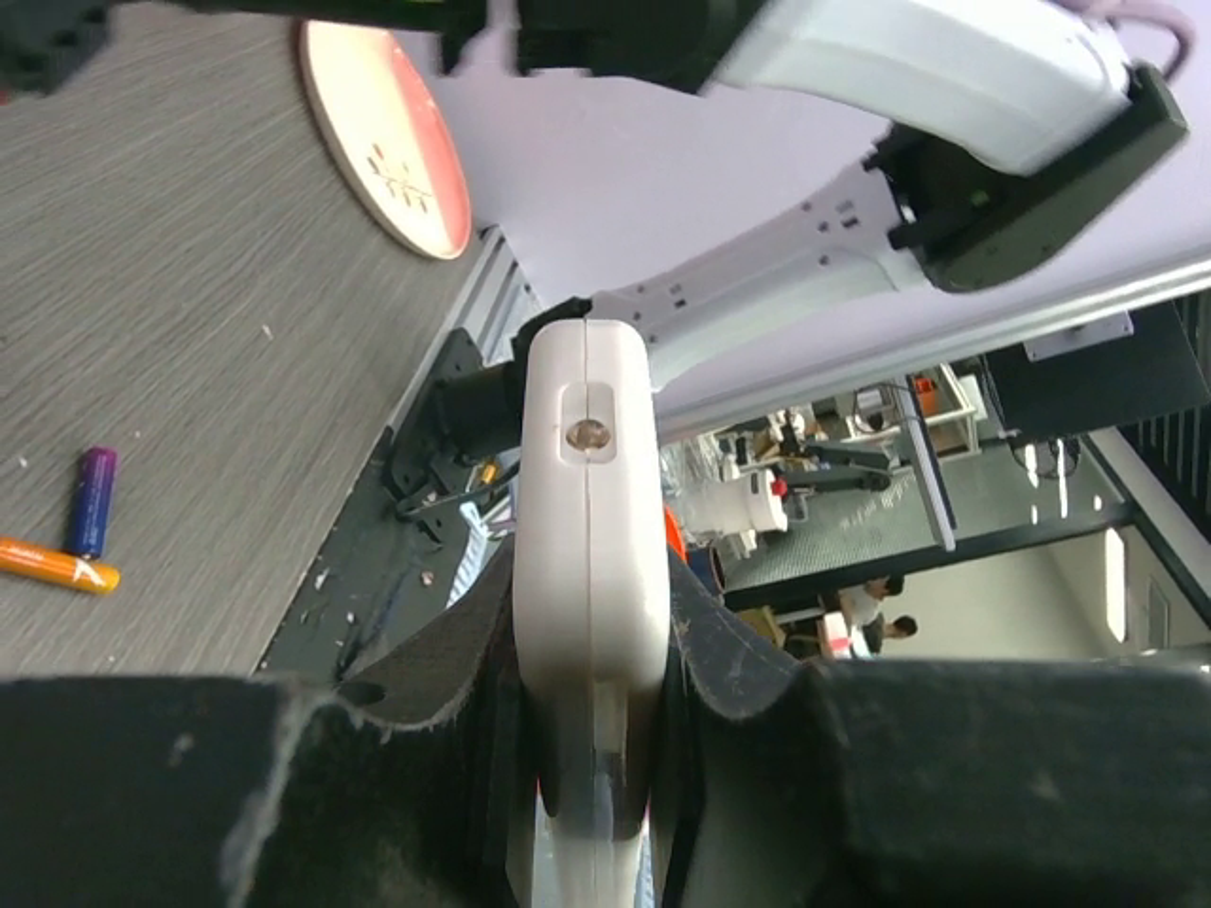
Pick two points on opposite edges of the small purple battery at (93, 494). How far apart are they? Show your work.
Physical span ≈ 4.3 cm
Opposite edges: (83, 556), (102, 448)
Apparent span = sqrt((102 - 83)^2 + (556 - 448)^2) = 110 px
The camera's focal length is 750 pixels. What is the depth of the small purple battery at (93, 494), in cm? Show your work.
Distance from the camera = focal length * physical span / apparent span = 750 * 4.3 / 110 = 29.3 cm
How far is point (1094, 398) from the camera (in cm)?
89.7
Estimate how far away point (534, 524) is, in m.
0.08
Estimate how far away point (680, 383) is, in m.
0.88
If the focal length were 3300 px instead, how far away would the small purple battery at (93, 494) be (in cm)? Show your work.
Distance from the camera = focal length * physical span / apparent span = 3300 * 4.3 / 110 = 129.0 cm
